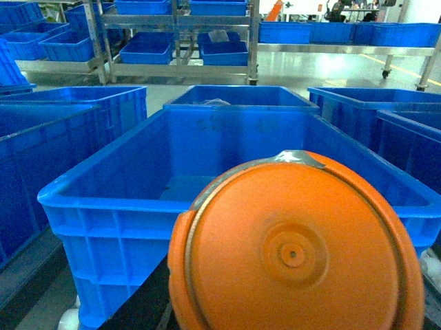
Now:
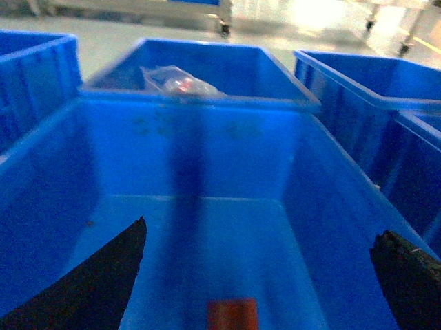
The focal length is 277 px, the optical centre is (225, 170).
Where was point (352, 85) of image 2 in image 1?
[346, 99]
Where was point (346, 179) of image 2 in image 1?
[329, 135]
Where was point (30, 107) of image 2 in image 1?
[121, 129]
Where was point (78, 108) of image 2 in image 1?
[166, 112]
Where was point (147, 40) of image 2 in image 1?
[196, 86]
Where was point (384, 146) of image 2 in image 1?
[373, 136]
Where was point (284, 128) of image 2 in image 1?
[294, 122]
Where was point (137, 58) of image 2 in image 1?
[190, 96]
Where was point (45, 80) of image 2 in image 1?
[128, 113]
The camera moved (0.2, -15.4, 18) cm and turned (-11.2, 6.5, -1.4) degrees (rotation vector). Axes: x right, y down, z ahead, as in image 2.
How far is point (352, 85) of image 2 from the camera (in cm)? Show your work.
Same point in image 1: (346, 99)
Lens distortion: small
Without the rotation = (346, 99) rotated by (11.2, -6.5, 1.4) degrees = (320, 45)
Parallax in y = 45 − 85 = -40 px
Pixels from centre = 45 − 170 = -125 px
Depth = (focal length × move down − pixels from centre × move ahead) / parallax = (277 × (-15.4) − (-125) × 18) / (-40) = (-4265.8 − (-2250)) / (-40) = -2015.8 / (-40) = 50.4 cm
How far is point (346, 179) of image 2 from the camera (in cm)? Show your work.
Same point in image 1: (329, 135)
Lens distortion: small
Without the rotation = (329, 135) rotated by (11.2, -6.5, 1.4) degrees = (300, 82)
Parallax in y = 82 − 179 = -97 px
Pixels from centre = 82 − 170 = -88 px
Depth = (focal length × move down − pixels from centre × move ahead) / parallax = (277 × (-15.4) − (-88) × 18) / (-97) = (-4265.8 − (-1584)) / (-97) = -2681.8 / (-97) = 27.6 cm
